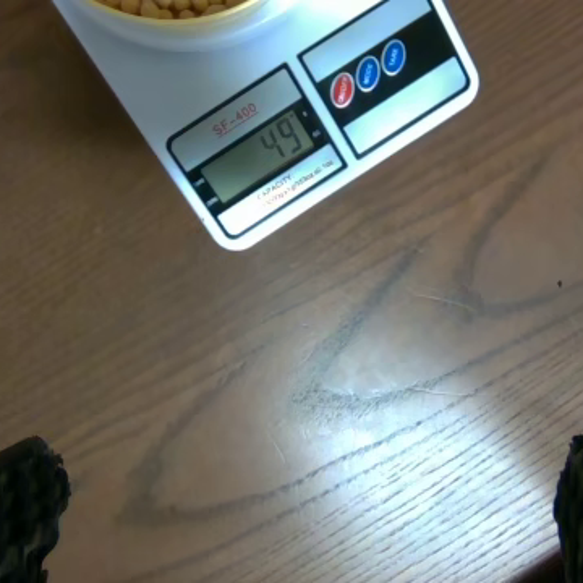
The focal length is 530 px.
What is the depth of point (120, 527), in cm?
28.1
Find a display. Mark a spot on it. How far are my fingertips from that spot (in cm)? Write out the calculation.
Where the fingertips would meet: pixel (311, 478), depth ≈ 9.5 cm
Display: pixel (274, 146), depth ≈ 24.9 cm
Ahead = object depth − fingertip depth = 24.9 − 9.5 = 15.4 cm
Right of the fingertips ≈ -1.9 cm
Down from the fingertips ≈ -10.3 cm
Straight-line distance = √(ahead² + right² + down²) = √(15.4² + (-1.9)² + (-10.3)²) = 18.6 cm
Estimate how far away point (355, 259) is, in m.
0.28
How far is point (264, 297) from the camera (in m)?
0.27
